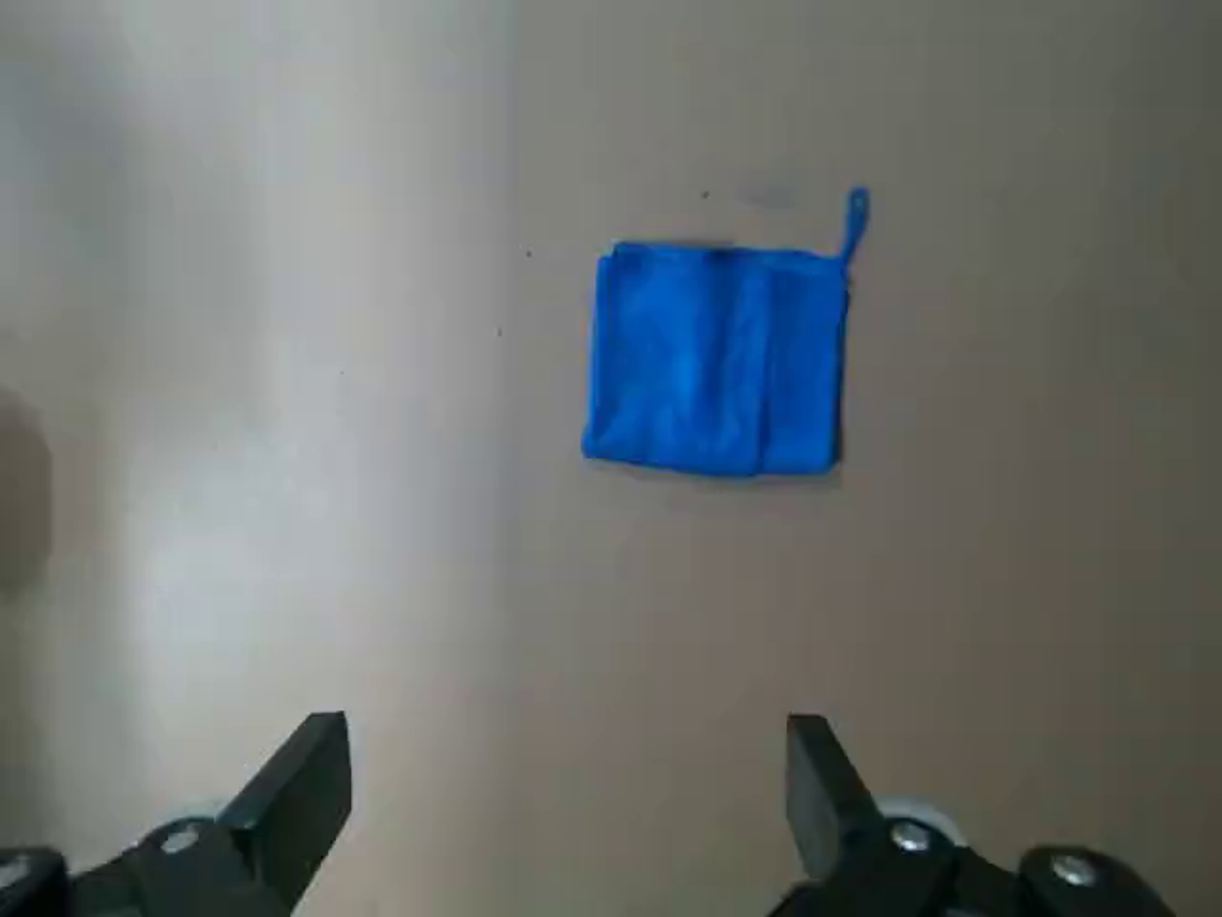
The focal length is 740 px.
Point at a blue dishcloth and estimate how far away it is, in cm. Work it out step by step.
Pixel: (718, 342)
Edge pixels: (593, 315), (843, 337)
Size in pixels = √((843 - 593)² + (337 - 315)²) = 251 px
Physical size ≈ 16.8 cm
Distance from the camera = focal length × physical size / size in pixels = 740 × 16.8 / 251 = 49.5 cm
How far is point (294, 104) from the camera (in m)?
0.484
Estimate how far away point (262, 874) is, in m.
0.107
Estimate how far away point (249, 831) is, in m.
0.106
